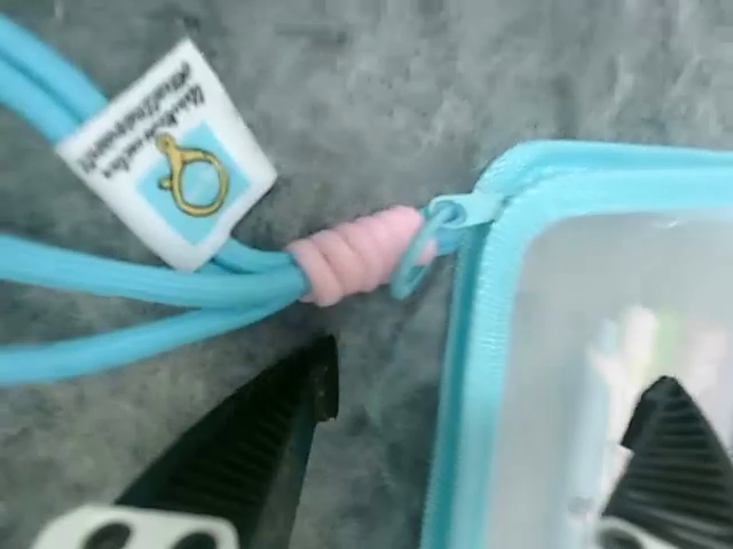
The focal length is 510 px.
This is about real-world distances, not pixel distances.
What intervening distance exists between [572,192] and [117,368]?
0.110 metres

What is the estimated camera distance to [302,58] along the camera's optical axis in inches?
3.95

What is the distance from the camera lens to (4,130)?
0.082 meters

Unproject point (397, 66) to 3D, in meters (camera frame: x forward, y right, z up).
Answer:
(0.110, 0.004, 0.044)

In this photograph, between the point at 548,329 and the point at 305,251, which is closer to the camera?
the point at 305,251

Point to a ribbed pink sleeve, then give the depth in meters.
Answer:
(356, 255), 0.110 meters

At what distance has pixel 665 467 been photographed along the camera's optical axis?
87 mm

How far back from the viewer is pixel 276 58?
3.86 inches

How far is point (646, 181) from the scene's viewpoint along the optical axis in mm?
140

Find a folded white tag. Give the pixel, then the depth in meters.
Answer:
(170, 154), 0.091 meters

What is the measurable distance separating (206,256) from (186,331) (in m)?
0.015

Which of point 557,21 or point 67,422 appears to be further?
point 557,21

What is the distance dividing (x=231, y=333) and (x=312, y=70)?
5.6 centimetres

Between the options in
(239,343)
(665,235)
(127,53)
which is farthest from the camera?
(665,235)

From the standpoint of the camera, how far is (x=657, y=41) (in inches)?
5.65

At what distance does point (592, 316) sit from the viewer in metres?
0.165

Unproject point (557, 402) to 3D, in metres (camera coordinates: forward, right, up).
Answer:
(0.170, 0.059, -0.042)

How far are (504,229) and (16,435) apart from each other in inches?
4.29

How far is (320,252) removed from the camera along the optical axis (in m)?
0.108
